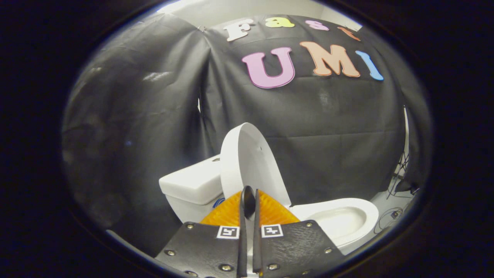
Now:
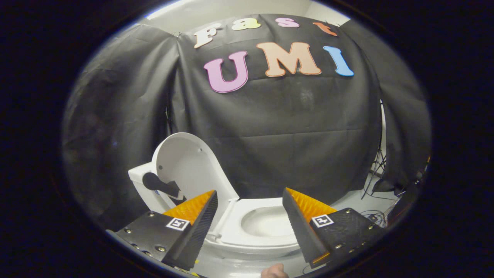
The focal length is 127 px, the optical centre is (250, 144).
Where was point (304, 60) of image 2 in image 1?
[344, 63]
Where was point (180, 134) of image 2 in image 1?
[245, 128]
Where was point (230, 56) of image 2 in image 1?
[272, 51]
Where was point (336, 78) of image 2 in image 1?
[372, 82]
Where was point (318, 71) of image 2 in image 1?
[358, 74]
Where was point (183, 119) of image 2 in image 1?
[221, 114]
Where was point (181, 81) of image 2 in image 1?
[216, 73]
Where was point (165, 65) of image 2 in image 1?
[196, 56]
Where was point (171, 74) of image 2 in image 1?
[205, 65]
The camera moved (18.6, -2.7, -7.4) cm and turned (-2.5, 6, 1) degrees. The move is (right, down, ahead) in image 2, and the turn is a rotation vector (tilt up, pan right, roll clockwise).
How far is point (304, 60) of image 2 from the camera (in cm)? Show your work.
In image 1: (344, 63)
Lens distortion: too large to triangulate
Depth ≈ 52.4 cm
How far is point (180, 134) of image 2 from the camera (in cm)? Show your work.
In image 1: (245, 128)
Lens distortion: too large to triangulate
Depth ≈ 37.7 cm
